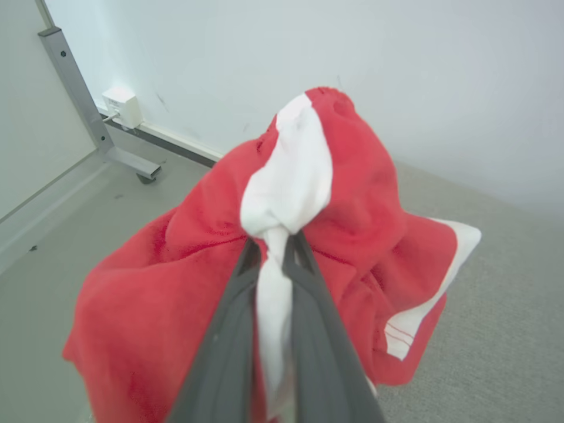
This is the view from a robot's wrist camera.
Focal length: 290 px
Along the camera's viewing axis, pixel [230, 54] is 22 in out.
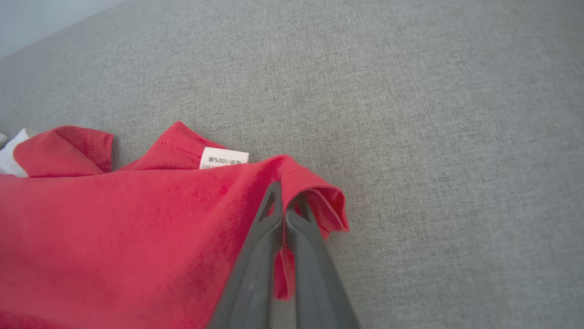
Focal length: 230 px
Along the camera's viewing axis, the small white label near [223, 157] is 5 in out.
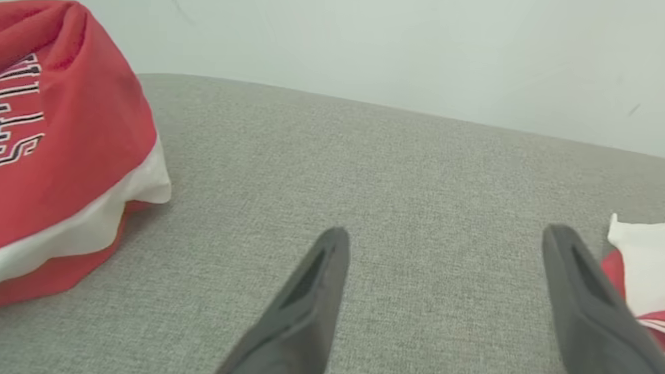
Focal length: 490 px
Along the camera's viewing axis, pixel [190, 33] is 26 in out.
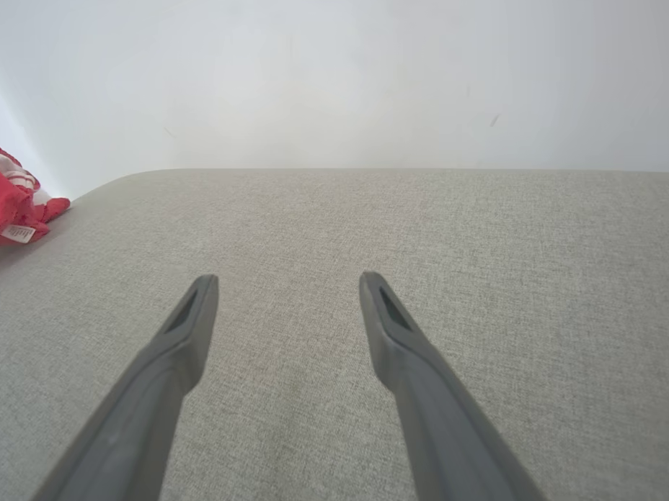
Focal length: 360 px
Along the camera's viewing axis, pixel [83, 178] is 35 in out.
